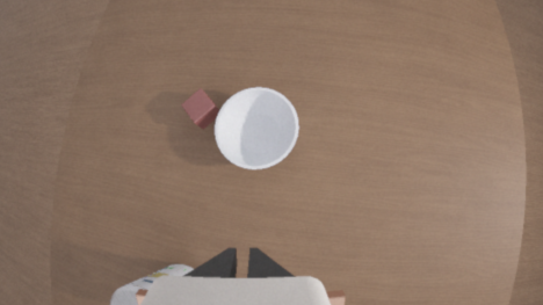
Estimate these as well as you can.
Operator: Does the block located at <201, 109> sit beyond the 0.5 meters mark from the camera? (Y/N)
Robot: N
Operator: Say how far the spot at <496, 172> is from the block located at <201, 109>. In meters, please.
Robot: Straight line: 0.398 meters.
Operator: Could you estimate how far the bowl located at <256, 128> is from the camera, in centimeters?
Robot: Around 32.3 centimeters.
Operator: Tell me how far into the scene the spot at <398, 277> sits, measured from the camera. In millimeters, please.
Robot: Its depth is about 276 millimeters.
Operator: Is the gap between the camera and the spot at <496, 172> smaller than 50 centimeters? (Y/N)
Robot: Y
